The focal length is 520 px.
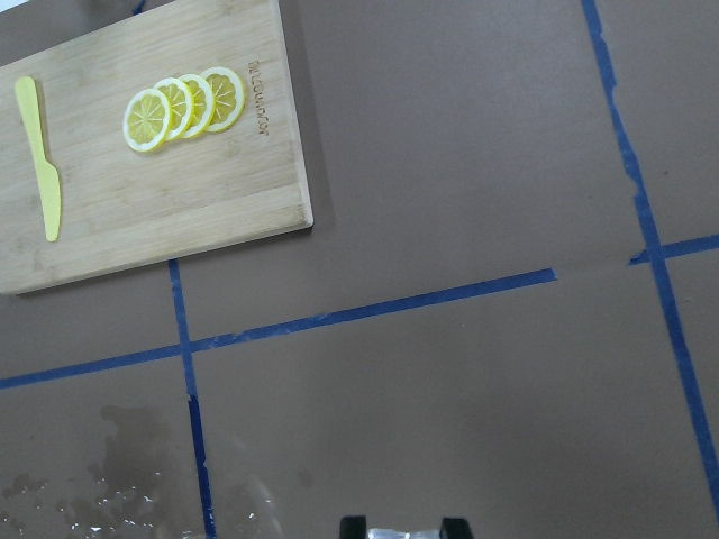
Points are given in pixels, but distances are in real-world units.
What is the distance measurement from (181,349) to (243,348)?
6.2 centimetres

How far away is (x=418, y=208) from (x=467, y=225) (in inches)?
1.69

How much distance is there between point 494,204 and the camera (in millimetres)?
413

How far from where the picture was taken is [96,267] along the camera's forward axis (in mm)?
486

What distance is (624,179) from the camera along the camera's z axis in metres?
0.391

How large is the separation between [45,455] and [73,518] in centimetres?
6.6

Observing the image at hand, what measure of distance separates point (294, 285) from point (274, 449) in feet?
0.460

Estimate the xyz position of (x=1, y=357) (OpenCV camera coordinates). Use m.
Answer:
(-0.365, 0.091, 0.526)

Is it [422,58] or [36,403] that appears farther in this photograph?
[36,403]

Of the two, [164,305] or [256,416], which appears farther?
[164,305]

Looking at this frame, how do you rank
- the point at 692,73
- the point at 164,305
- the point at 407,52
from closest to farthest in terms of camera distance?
the point at 692,73 < the point at 407,52 < the point at 164,305

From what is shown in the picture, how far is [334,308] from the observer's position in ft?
1.441

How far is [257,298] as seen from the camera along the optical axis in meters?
0.458

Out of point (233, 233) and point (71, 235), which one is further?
point (71, 235)

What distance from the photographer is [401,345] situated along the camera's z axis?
42.2 cm

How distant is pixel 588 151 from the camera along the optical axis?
399mm

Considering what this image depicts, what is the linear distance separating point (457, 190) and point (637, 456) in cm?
23.7

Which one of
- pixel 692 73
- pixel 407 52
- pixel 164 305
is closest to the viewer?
pixel 692 73

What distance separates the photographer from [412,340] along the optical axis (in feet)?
1.377

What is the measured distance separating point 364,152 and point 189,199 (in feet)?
0.535

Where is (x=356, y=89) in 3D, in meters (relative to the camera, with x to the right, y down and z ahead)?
(-0.004, -0.156, 0.453)

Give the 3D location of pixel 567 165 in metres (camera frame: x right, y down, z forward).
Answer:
(0.160, -0.079, 0.402)

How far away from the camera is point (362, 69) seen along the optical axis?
0.454 metres
